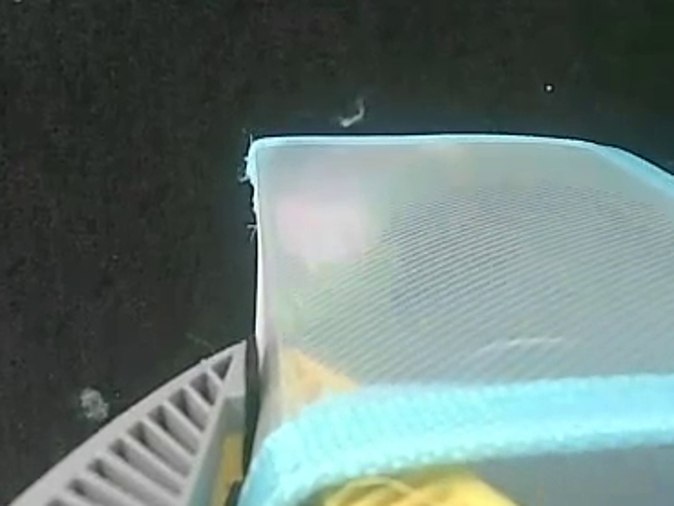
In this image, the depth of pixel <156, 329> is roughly 10.5 inches.
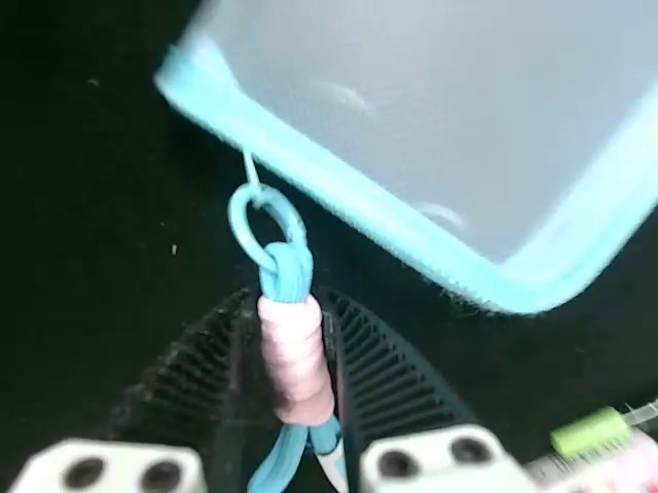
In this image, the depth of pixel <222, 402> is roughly 3.6 inches.
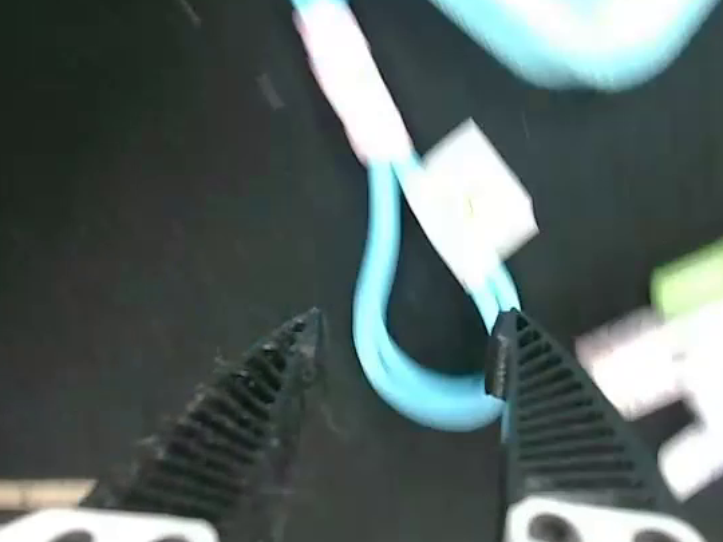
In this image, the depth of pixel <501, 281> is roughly 7.3 inches.
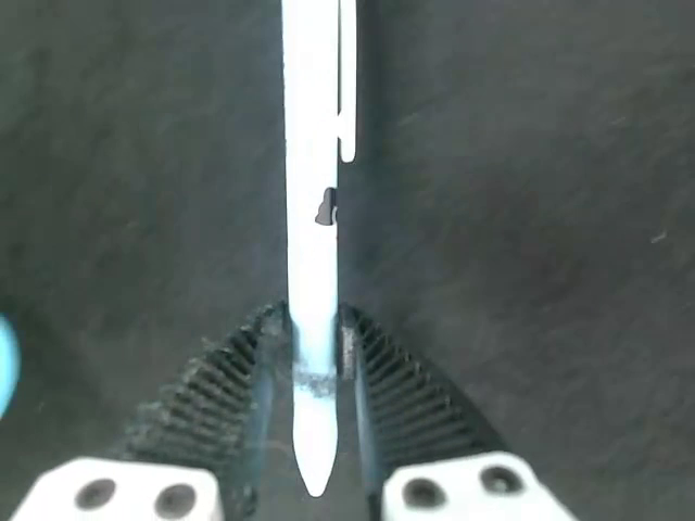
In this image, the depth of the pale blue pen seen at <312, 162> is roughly 4.4 inches.
